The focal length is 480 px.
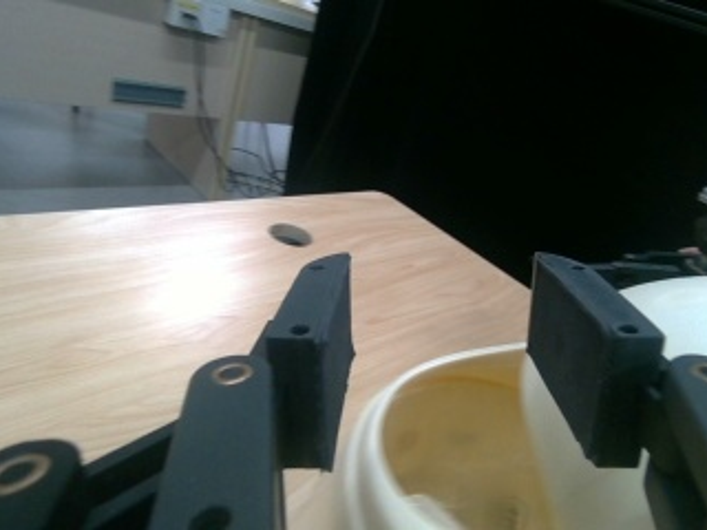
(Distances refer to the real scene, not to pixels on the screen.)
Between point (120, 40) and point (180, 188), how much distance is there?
566 mm

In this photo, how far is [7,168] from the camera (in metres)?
1.554

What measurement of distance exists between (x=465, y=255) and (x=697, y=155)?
2.335 ft

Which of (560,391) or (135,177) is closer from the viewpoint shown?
(560,391)

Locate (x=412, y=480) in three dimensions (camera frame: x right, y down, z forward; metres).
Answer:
(0.028, 0.101, 0.223)

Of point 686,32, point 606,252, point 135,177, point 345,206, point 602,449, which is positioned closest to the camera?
point 602,449

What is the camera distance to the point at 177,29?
1400 mm

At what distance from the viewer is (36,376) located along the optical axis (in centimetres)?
29.9

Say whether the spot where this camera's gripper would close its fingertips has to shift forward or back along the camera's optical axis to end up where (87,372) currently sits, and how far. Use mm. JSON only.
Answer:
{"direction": "forward", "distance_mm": 200}

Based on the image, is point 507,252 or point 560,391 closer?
point 560,391

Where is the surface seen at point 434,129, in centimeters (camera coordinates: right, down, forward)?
(25.3, -42.2, 147.6)

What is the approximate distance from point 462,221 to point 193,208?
104.9 cm

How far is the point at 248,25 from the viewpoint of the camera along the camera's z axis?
153.1 cm

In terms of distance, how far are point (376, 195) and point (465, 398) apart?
560mm

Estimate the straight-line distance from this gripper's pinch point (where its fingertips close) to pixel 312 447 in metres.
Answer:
0.048

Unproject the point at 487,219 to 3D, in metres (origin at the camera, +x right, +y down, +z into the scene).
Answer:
(0.394, -0.133, 1.379)

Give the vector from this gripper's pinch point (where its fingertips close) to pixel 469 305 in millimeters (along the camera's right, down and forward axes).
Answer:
(113, 39, 425)

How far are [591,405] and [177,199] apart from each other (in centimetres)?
178.8

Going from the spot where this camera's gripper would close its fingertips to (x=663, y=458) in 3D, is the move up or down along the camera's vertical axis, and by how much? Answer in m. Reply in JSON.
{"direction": "down", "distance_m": 0.021}

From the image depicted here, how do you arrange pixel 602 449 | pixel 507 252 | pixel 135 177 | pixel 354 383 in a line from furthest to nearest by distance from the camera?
pixel 135 177 → pixel 507 252 → pixel 354 383 → pixel 602 449

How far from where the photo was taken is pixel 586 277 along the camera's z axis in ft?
0.290

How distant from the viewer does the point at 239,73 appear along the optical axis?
62.62 inches

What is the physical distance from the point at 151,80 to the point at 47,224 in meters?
1.166

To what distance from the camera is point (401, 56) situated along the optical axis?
150.5cm

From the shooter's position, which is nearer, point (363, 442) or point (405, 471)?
point (363, 442)

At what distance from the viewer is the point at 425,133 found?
1506 mm

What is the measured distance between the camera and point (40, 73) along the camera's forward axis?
1.251 metres
